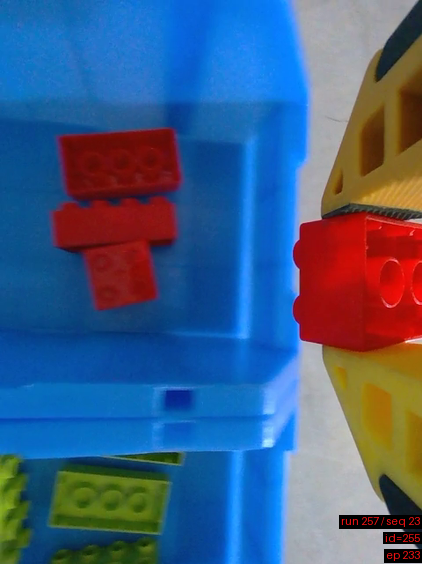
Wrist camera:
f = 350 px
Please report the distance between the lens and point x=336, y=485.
Around 24 cm

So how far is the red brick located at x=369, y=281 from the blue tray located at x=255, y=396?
Around 6 cm

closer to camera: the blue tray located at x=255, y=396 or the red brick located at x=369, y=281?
The red brick

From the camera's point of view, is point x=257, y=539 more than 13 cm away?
Yes

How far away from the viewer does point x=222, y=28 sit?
Around 15 cm

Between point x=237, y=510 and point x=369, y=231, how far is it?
Around 21 cm

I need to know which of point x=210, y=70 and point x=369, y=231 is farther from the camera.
Point x=210, y=70

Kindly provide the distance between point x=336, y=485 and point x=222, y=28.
Around 28 cm

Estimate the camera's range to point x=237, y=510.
Around 22 cm

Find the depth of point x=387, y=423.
Around 7 cm

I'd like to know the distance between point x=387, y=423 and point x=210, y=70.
Around 17 cm

